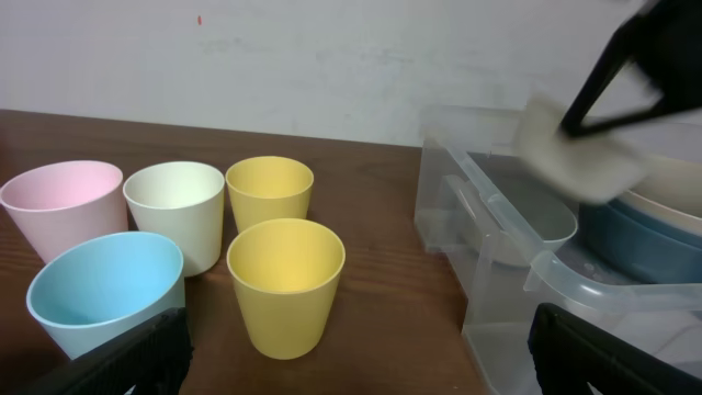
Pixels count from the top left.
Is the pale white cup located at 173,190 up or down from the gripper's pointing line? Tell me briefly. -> Move the gripper down.
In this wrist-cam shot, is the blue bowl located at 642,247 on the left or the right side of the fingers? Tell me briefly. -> Right, I think.
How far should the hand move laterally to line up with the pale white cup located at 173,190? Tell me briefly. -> Estimate: 16.4 cm left.
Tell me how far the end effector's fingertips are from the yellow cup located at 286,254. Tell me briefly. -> Distance is 18.4 cm.
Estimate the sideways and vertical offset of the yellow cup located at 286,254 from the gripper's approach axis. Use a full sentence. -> It's 5.1 cm left and 8.6 cm down in the gripper's frame.
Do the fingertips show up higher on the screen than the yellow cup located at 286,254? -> No.
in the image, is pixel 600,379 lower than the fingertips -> Yes.
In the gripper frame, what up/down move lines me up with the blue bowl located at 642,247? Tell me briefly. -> You'd move 12.0 cm down.
